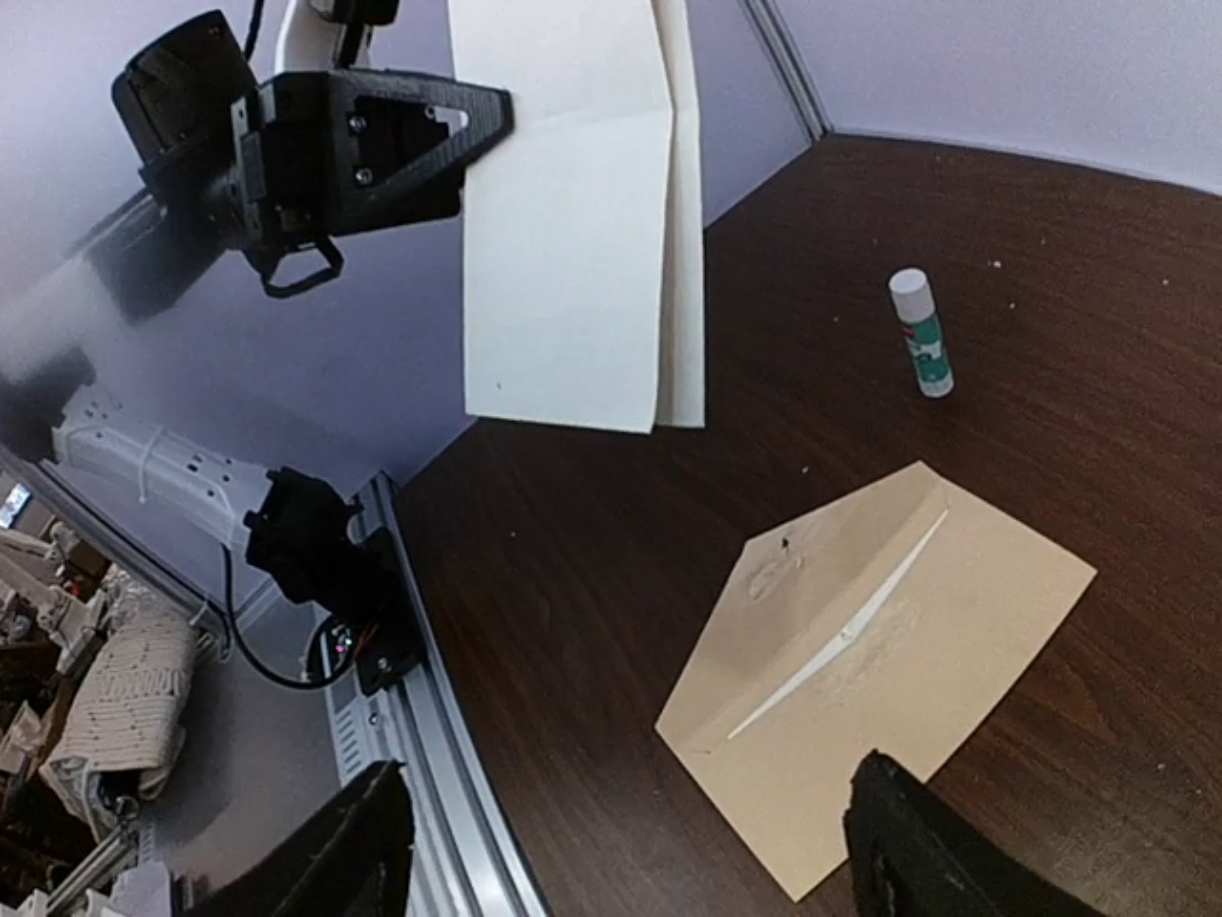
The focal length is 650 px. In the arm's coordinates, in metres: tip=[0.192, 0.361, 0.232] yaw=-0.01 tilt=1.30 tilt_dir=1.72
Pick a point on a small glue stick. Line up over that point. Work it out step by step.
Small glue stick: at (909, 285)
Spot straight below the gripper: (882, 905)
Gap right in the image ~ 0.118 m
Gap up in the image ~ 0.287 m
Image right, in the arm's axes = (cos(yaw), sin(yaw)) = (cos(-0.01), sin(-0.01)) = (1.000, -0.010)
Image up, in the arm's axes = (-sin(yaw), cos(yaw)) = (0.010, 1.000)
Move = gap right * image right + gap up * image up = 0.118 * (1.000, -0.010) + 0.287 * (0.010, 1.000) = (0.121, 0.286) m
Target = tip + move = (0.192, 0.361) + (0.121, 0.286) = (0.313, 0.647) m
Distance to move = sqrt(0.121**2 + 0.286**2) = 0.311 m
Already lined up (within 0.02 m)? 0.311 >= 0.02, so no
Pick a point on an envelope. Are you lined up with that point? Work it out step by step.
Envelope: at (875, 621)
Spot straight below the gripper: (882, 905)
Gap right in the image ~ 0.027 m
Gap up in the image ~ 0.144 m
Image right, in the arm's axes = (cos(yaw), sin(yaw)) = (cos(-0.01), sin(-0.01)) = (1.000, -0.010)
Image up, in the arm's axes = (-sin(yaw), cos(yaw)) = (0.010, 1.000)
Move = gap right * image right + gap up * image up = 0.027 * (1.000, -0.010) + 0.144 * (0.010, 1.000) = (0.028, 0.144) m
Target = tip + move = (0.192, 0.361) + (0.028, 0.144) = (0.220, 0.505) m
Distance to move = sqrt(0.028**2 + 0.144**2) = 0.147 m
Lined up (within 0.02 m)? 0.147 >= 0.02, so no
